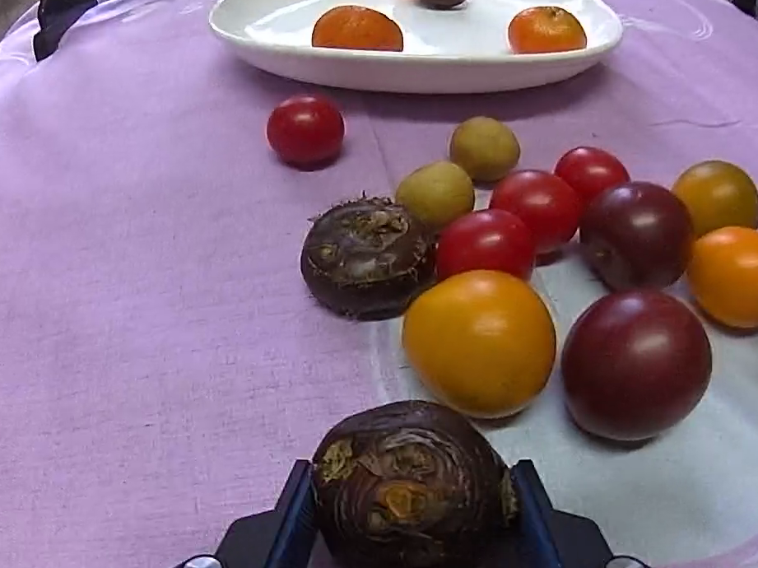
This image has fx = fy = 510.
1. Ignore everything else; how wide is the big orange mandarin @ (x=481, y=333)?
Just about 1.4 inches.
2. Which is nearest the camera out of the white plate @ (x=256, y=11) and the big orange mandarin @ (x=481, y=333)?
the big orange mandarin
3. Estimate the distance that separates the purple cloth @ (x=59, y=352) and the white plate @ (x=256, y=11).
Close to 10.5 inches.
